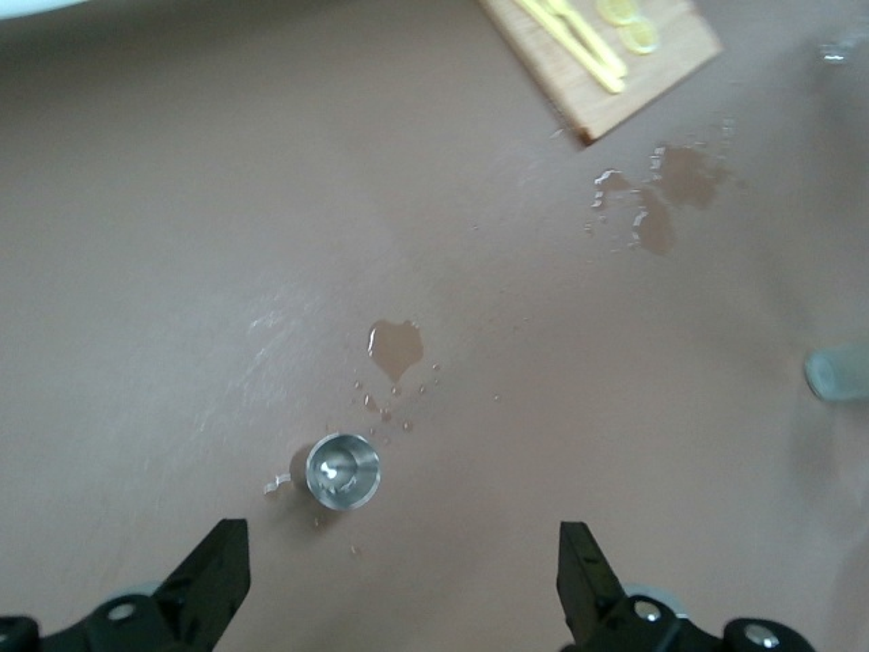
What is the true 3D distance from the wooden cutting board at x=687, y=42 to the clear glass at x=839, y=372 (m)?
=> 0.492
